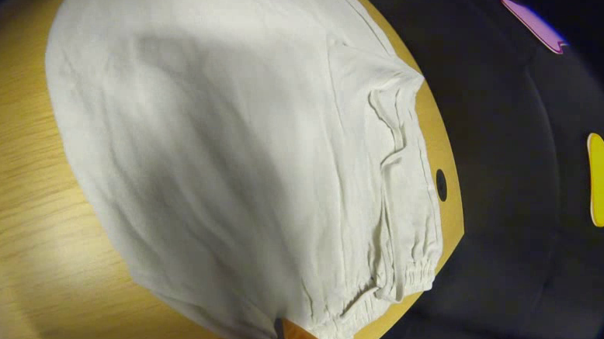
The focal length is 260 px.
Which of the two, the gathered elastic waist at column 413, row 273 or point column 168, row 63, is further from the camera?
gathered elastic waist at column 413, row 273
At what distance from the camera does the trousers at column 226, row 138 appear? Give it in centimetres. Digits only.
13.2
depth of point column 71, row 95
Give it in centimetres. Digits only.
8.0
Which is the more distant of point column 211, row 292 and point column 307, row 90?
point column 307, row 90
